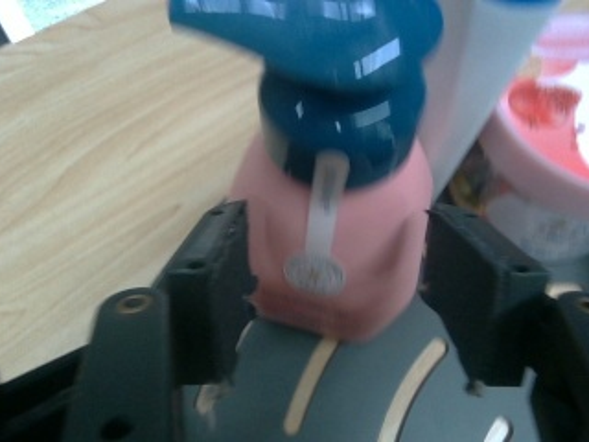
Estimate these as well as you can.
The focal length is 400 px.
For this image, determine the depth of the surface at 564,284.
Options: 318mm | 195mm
195mm
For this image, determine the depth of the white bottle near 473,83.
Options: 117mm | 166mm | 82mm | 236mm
117mm
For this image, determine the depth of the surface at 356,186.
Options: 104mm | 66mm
104mm
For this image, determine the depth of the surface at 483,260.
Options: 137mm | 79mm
79mm
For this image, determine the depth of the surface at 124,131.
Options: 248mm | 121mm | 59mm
248mm
